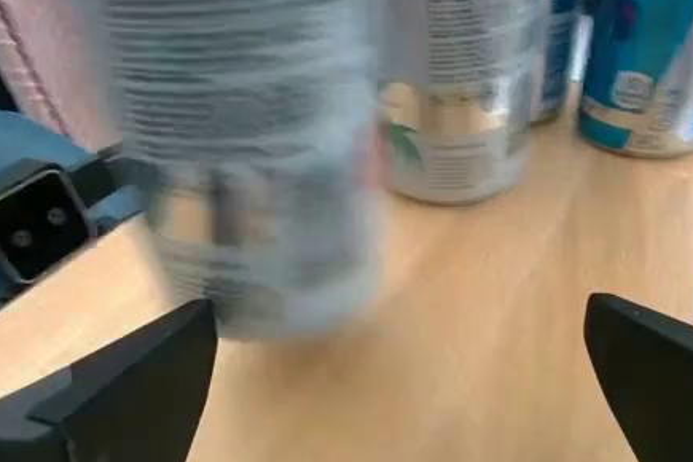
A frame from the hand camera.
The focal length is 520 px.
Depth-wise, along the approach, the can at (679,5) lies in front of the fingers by 74 mm.
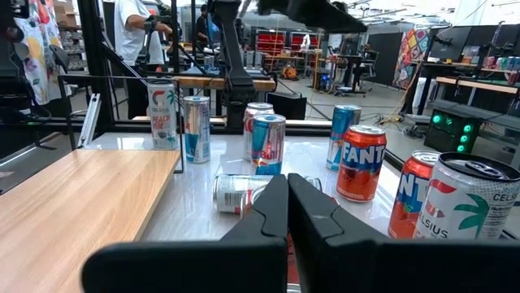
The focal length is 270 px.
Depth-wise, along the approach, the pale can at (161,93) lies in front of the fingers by 347 mm.
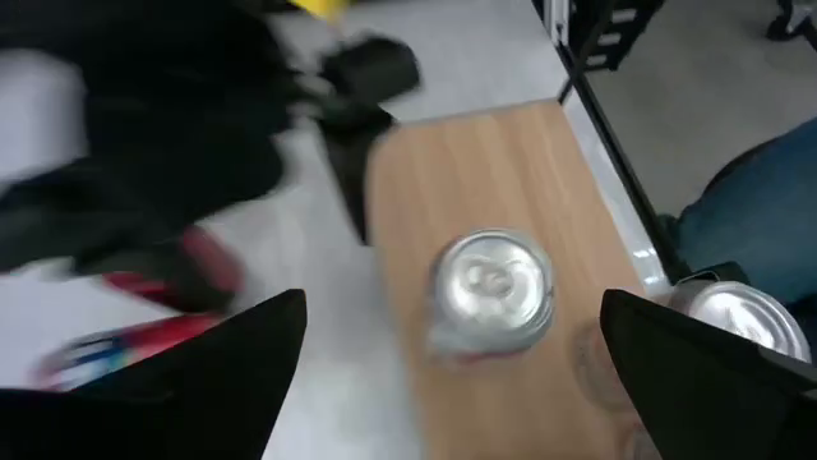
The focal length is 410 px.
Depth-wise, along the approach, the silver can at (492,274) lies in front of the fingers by 76 mm.
